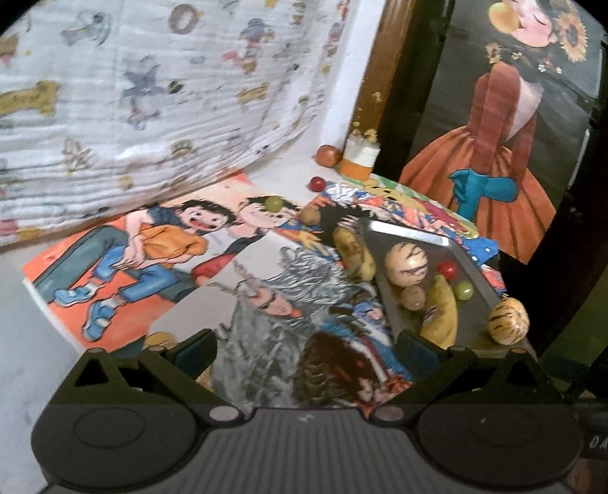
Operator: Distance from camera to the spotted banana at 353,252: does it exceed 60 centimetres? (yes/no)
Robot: No
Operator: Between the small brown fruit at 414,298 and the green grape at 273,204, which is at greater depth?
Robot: green grape
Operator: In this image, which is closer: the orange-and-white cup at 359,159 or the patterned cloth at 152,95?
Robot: patterned cloth
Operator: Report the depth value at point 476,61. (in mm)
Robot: 621
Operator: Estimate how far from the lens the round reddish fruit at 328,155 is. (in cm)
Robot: 69.2
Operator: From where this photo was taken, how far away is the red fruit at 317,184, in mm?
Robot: 523
